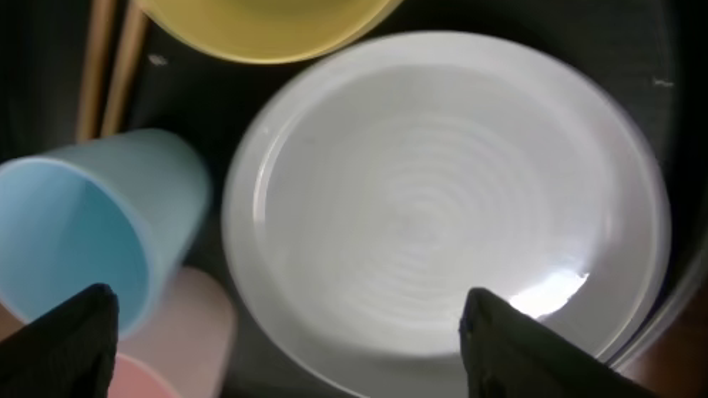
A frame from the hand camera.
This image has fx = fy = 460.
distance, fingertips to the blue cup: 0.160 metres
